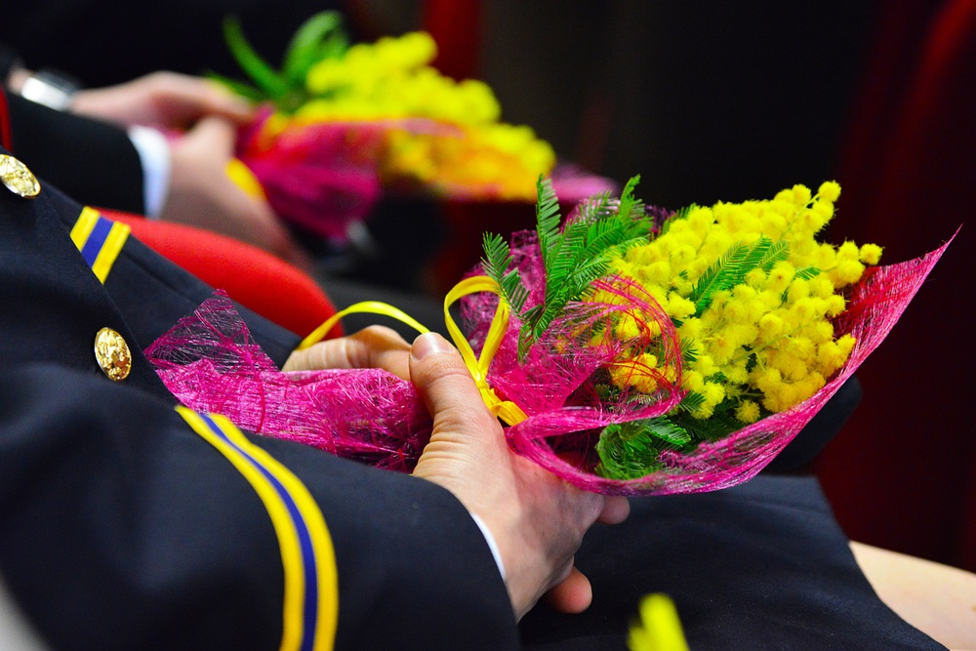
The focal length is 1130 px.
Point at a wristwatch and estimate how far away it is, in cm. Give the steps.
Location: (50, 89)
Opposite edges: (21, 86), (77, 91)
Apparent size = √((77 - 21)² + (91 - 86)²) = 56 px
True size ≈ 4.1 cm
Depth = focal length × true size / apparent size = 1130 × 4.1 / 56 = 82.7 cm
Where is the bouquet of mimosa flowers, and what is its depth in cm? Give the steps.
Location: (605, 343)
Opposite edges: (183, 401), (915, 290)
Apparent size = √((915 - 183)² + (401 - 290)²) = 740 px
True size ≈ 28.3 cm
Depth = focal length × true size / apparent size = 1130 × 28.3 / 740 = 43.2 cm
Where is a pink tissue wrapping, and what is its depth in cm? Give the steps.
Location: (533, 384)
Opposite edges: (176, 395), (878, 343)
Apparent size = √((878 - 176)² + (395 - 343)²) = 704 px
True size ≈ 28.0 cm
Depth = focal length × true size / apparent size = 1130 × 28.0 / 704 = 44.9 cm
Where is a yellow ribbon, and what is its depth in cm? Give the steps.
Location: (456, 335)
Opposite edges: (350, 305), (526, 417)
Apparent size = √((526 - 350)² + (417 - 305)²) = 209 px
True size ≈ 8.3 cm
Depth = focal length × true size / apparent size = 1130 × 8.3 / 209 = 44.9 cm
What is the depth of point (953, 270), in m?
0.71
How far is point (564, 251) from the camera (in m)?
0.44
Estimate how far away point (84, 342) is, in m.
0.42
